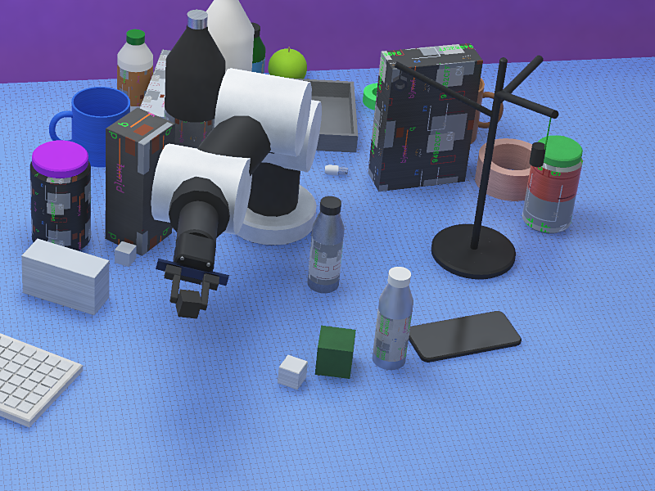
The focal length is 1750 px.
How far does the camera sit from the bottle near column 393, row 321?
2.36 m.

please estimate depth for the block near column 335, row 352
2.36 m.

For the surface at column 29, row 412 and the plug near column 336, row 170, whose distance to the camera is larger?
The plug near column 336, row 170.

